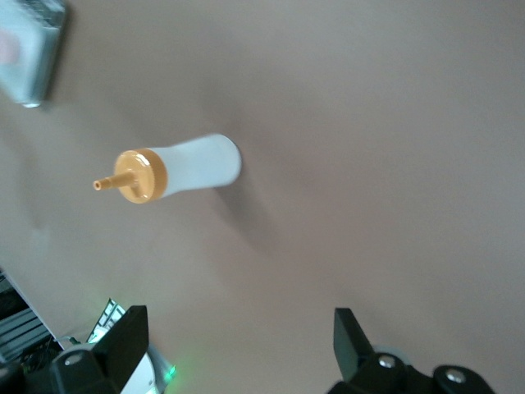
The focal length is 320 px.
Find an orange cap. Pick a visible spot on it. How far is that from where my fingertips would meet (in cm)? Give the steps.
Where the fingertips would meet: at (243, 314), depth ≈ 16.4 cm
Orange cap: at (141, 174), depth ≈ 30.0 cm
Forward = object depth - fingertip depth = 30.0 - 16.4 = 13.6 cm
Right of the fingertips ≈ -10.6 cm
Down from the fingertips ≈ -8.2 cm
Distance = sqrt(forward^2 + right^2 + down^2) = sqrt(13.6^2 + (-10.6)^2 + (-8.2)^2) = 19.1 cm
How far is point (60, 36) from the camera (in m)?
0.54
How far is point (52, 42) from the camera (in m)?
0.53
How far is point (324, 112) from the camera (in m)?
0.37
